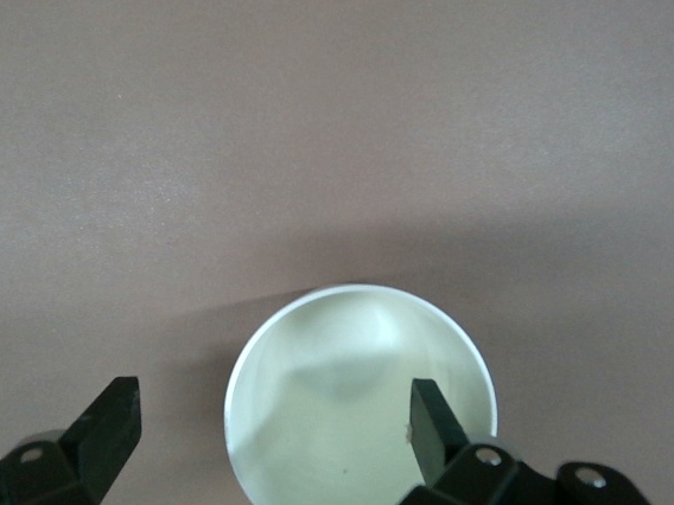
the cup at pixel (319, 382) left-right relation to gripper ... right
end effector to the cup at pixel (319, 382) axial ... 3.8 centimeters
